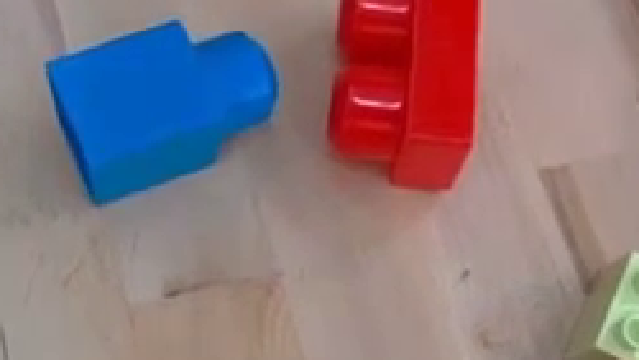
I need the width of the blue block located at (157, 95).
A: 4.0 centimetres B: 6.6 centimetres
A

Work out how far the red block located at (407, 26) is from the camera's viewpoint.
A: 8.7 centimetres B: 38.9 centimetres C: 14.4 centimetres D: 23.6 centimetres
D

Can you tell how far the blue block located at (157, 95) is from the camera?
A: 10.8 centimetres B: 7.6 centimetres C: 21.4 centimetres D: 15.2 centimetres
C

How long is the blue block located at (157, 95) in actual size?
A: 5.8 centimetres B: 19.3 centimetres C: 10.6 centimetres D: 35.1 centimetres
A

